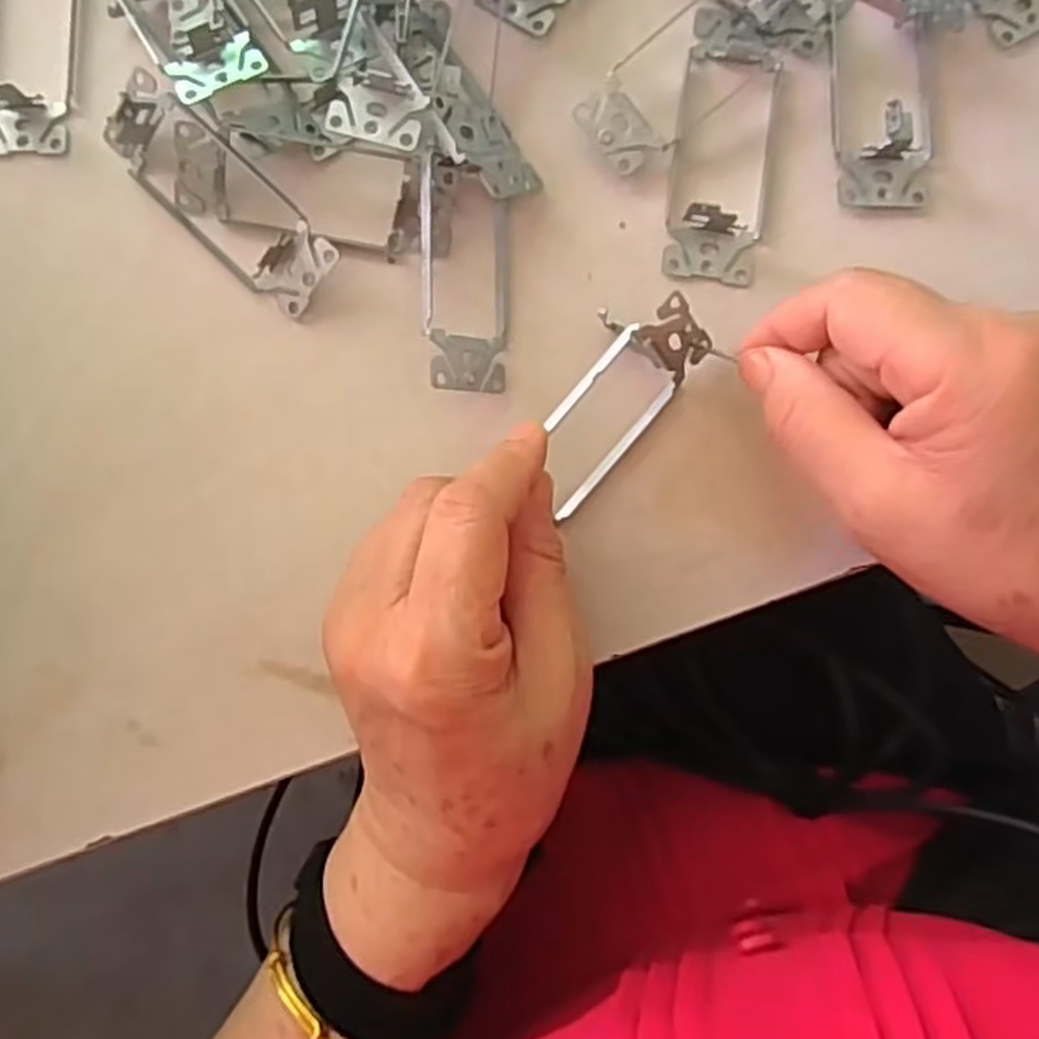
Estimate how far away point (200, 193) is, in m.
0.293
